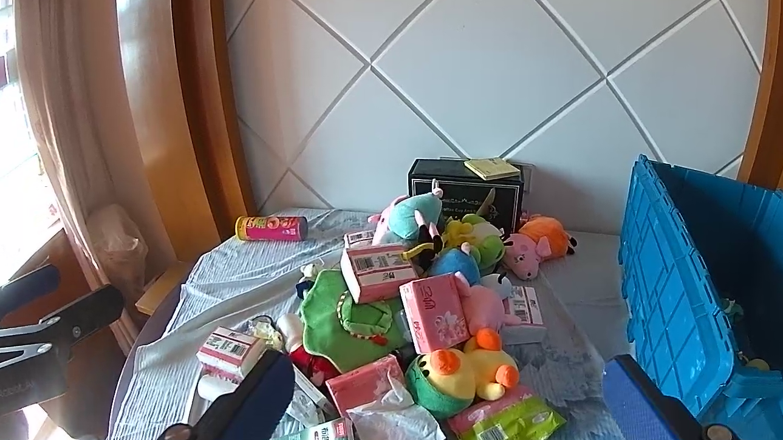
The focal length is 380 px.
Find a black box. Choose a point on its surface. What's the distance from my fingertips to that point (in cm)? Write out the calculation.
Where the fingertips would meet: pixel (448, 353), depth: about 12.9 cm
Black box: pixel (468, 196), depth: about 91.1 cm
Forward = object depth - fingertip depth = 91.1 - 12.9 = 78.2 cm
Right of the fingertips: about 5.5 cm
Down from the fingertips: about -16.8 cm
Distance = sqrt(forward^2 + right^2 + down^2) = sqrt(78.2^2 + 5.5^2 + (-16.8)^2) = 80.2 cm
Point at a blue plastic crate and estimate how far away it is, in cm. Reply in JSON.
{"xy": [762, 293], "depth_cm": 64.4}
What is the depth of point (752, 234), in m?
0.702
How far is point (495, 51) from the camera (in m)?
0.822
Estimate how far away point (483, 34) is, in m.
0.802
